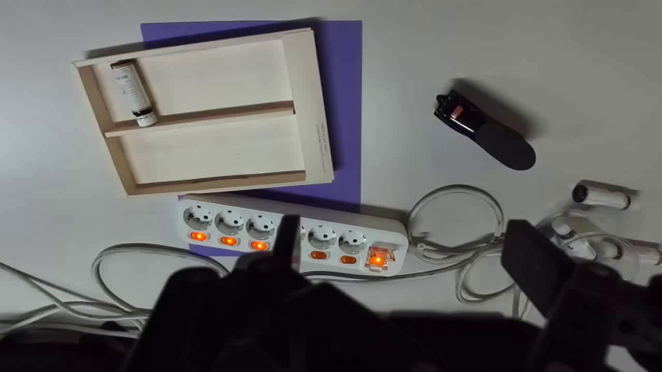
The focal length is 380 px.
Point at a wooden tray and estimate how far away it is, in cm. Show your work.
Position in the image: (310, 103)
Edges: (101, 134), (324, 104)
Span in the image = sqrt((324 - 101)^2 + (134 - 104)^2) = 225 px
True span ≈ 27.8 cm
Distance from the camera = focal length * true span / span in the image = 380 * 27.8 / 225 = 47.0 cm
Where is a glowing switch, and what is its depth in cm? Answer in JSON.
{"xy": [377, 259], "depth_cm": 52.3}
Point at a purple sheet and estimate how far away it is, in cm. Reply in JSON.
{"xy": [346, 103], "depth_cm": 46.6}
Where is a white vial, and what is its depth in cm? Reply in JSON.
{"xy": [131, 91], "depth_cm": 44.1}
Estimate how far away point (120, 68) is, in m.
0.430
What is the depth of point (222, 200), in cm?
50.5
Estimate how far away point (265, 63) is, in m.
0.443
